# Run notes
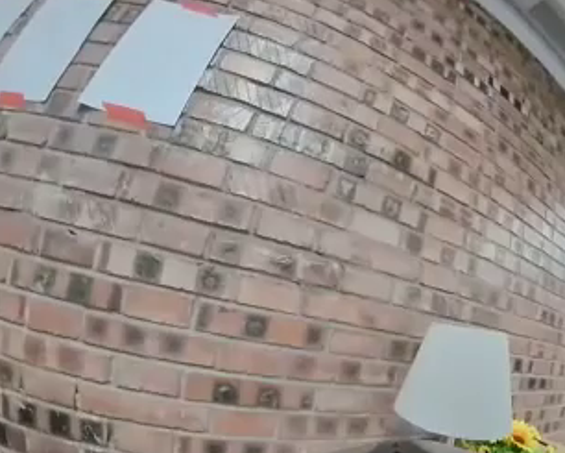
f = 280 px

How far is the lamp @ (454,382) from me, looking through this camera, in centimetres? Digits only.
30.1
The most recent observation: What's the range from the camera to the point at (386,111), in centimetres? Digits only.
62.8
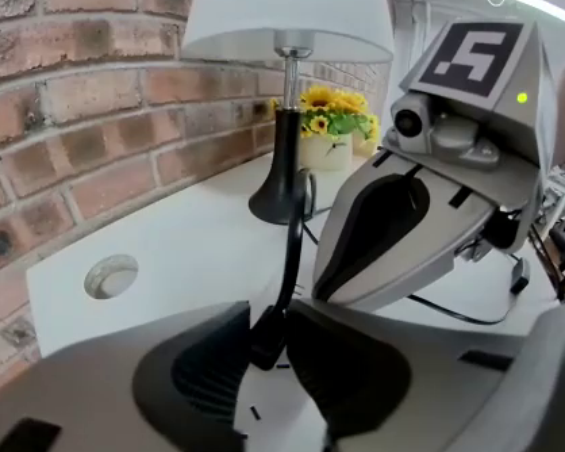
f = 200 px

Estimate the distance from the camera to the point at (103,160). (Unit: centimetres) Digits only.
18.2
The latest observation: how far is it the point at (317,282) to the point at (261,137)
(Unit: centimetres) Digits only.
40.7
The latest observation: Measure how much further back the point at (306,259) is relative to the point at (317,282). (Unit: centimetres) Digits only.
9.3
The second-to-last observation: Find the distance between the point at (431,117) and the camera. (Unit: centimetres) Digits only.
65.2
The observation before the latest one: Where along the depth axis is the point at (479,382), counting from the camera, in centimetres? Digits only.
28.4
